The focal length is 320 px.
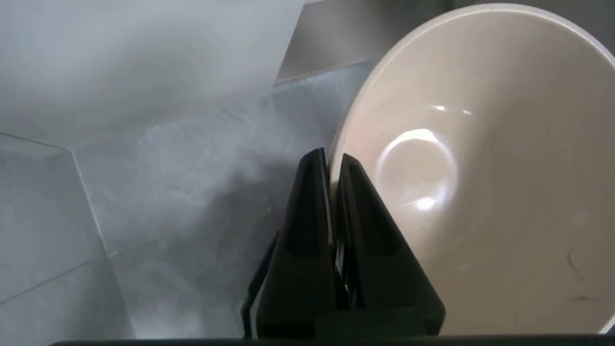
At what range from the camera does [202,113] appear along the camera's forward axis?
709 millimetres

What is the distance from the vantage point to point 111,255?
2.114 ft

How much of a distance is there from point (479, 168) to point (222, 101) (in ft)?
1.72

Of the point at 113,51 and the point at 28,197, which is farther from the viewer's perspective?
the point at 28,197

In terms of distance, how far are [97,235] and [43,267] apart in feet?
0.58

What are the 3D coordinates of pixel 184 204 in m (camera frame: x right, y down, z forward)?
(-0.267, 0.064, 0.693)

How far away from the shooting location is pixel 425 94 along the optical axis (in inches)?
5.63

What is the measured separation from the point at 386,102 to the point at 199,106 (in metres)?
0.52

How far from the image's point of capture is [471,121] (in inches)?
6.19

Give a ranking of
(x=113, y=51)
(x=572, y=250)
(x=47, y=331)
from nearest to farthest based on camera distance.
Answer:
(x=572, y=250)
(x=113, y=51)
(x=47, y=331)

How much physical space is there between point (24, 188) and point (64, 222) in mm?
97

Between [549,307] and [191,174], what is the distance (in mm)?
673

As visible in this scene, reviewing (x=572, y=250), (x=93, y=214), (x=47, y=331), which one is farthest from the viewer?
(x=93, y=214)

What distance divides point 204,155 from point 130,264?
0.28 metres

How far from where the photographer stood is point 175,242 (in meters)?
0.69

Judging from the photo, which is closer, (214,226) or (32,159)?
(32,159)

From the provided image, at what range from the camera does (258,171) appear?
2.451 feet

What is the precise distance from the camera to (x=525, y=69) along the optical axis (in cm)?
13.3

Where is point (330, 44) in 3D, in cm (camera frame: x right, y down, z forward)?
(5.1, -27.1, 64.8)

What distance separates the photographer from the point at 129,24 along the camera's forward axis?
10.07 inches

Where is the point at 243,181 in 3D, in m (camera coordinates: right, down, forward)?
(-0.145, 0.013, 0.736)

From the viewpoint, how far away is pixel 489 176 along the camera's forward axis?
16.3 centimetres

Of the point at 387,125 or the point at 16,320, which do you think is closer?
the point at 387,125
